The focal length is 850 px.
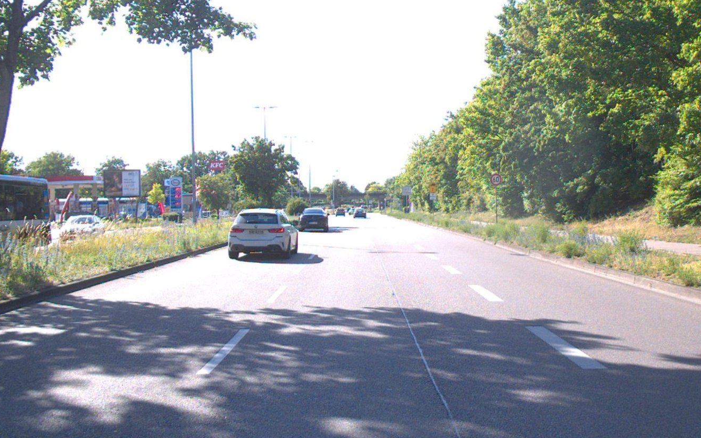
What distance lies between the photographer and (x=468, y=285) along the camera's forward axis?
16.7 meters

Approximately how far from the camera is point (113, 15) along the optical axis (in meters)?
21.2

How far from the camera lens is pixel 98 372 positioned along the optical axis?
8286mm

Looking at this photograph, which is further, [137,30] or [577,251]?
[577,251]

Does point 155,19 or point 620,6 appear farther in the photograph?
point 620,6

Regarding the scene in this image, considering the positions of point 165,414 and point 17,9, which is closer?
point 165,414

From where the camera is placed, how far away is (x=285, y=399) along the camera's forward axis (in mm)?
6937

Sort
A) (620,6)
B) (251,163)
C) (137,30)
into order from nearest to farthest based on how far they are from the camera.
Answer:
(137,30) < (620,6) < (251,163)

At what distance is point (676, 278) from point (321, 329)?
26.1 ft

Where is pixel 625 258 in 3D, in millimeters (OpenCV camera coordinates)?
(6459, 884, 19639)

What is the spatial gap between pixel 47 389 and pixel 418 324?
5.02 m

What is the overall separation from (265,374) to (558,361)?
9.49 ft

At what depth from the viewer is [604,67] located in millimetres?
23501

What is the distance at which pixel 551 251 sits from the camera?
1011 inches

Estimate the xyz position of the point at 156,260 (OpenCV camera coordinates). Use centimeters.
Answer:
(-506, 104, 2288)

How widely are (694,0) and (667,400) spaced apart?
15267 millimetres

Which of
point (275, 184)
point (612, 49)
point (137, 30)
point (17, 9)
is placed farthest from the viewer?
point (275, 184)

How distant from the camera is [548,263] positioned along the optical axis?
23219mm

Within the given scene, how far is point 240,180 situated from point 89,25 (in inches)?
1862

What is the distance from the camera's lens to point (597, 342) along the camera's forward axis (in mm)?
9698

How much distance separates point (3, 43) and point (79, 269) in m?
5.02

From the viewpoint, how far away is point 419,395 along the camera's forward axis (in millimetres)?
7016

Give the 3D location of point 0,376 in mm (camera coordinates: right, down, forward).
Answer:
(-3160, 1364, 8048)
